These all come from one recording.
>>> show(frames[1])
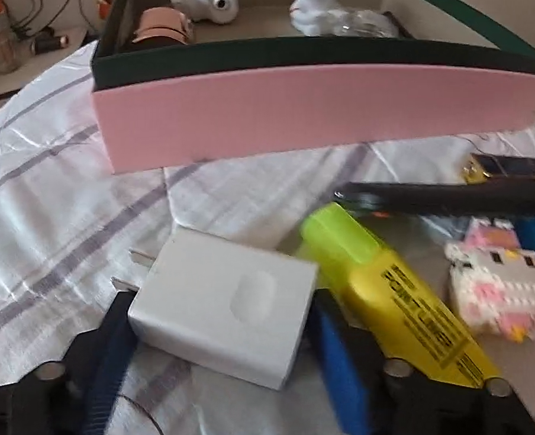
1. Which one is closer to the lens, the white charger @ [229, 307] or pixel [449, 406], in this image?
pixel [449, 406]
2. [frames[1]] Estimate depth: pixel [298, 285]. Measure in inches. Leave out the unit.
4.1
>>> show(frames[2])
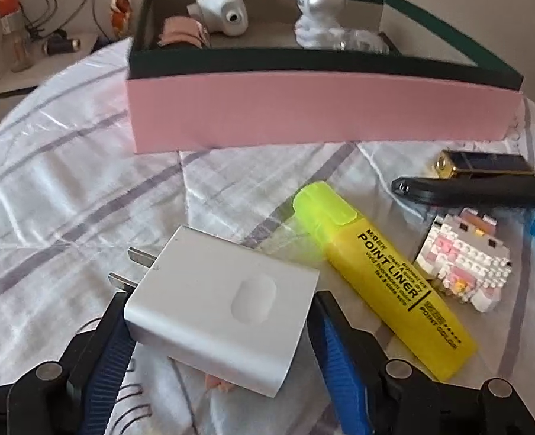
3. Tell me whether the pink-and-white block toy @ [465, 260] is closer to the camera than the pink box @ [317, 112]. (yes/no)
Yes
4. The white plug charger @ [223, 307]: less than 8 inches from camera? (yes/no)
Yes
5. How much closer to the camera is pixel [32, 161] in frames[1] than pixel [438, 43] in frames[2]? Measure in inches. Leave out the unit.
5.5
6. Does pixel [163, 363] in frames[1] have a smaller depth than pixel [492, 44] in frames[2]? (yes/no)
Yes
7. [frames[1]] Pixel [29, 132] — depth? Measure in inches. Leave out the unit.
6.9
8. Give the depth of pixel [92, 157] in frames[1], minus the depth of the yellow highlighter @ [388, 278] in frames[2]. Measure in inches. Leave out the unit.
1.3
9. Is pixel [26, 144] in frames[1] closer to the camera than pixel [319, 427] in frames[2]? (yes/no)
No
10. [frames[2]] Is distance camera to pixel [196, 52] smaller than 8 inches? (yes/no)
Yes
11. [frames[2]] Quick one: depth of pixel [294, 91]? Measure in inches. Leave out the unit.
7.3
